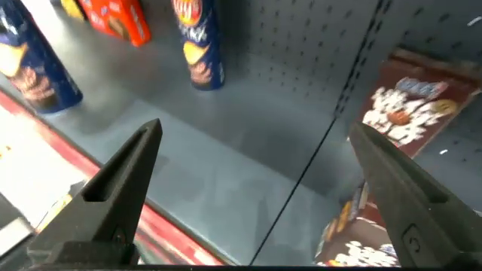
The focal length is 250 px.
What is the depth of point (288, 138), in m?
0.391
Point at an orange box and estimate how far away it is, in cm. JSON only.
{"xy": [116, 16], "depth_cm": 52.9}
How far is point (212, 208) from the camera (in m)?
0.328
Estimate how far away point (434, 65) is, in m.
0.264
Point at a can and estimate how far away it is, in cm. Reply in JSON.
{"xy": [194, 11], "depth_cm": 33.3}
